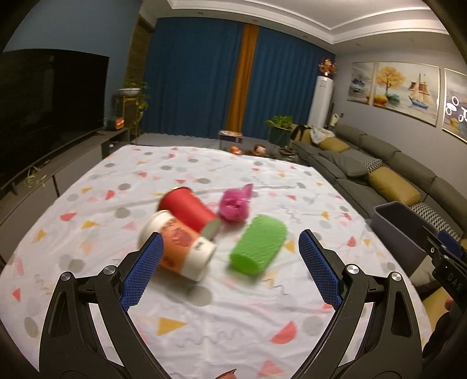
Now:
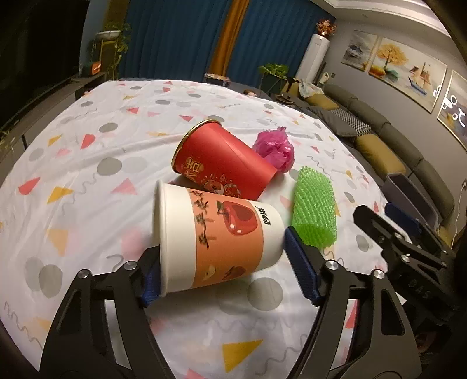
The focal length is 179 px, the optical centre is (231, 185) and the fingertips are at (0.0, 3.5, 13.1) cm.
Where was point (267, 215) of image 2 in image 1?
[202, 246]
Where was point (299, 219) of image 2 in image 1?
[234, 252]
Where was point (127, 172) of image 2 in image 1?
[132, 217]
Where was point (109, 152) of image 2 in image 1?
[123, 204]
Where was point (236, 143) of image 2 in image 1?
[193, 202]
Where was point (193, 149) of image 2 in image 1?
[166, 206]
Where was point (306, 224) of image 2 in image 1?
[240, 256]
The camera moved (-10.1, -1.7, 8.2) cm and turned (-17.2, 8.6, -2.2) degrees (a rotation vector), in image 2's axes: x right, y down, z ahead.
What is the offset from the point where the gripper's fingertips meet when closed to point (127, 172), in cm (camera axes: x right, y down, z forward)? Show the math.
Match in image 1: (132, 217)
Lens distortion: too large to triangulate
Depth: about 17.1 cm
Right of the camera: about -11.4 cm
Down from the camera: about -1.4 cm
Offset = (right, down, depth) - fingertips = (-11.4, -1.4, 17.1) - (0.0, 3.5, 13.1) = (-11.4, -4.9, 4.0) cm
Would the fingertips close on that exact spot? no
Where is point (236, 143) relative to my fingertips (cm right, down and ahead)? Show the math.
Match in image 1: (193, 202)
Lens distortion: small
Corrected for the turn = (193, 202) rotated by (17.2, -8.6, 2.2) degrees = (163, 145)
Parallax in x = 163 - 236 = -73 px
Pixels from centre = 163 - 231 = -68 px
Depth = (focal length * move right - pixels from centre * move ahead) / parallax = (179 * (-10.1) - (-68) * 8.2) / (-73) = (-1807.9 - (-557.6)) / (-73) = -1250.3 / (-73) = 17.1 cm
Right of the camera = (x - centre x) * depth / focal length = (236 - 231) * 17.1 / 179 = 0.5 cm
Down from the camera = (y - centre y) * depth / focal length = (143 - 185) * 17.1 / 179 = -4.0 cm
Offset = (right, down, depth) - fingertips = (0.5, -4.0, 17.1) - (0.0, 3.5, 13.1) = (0.5, -7.5, 4.0) cm
Would the fingertips close on that exact spot? no
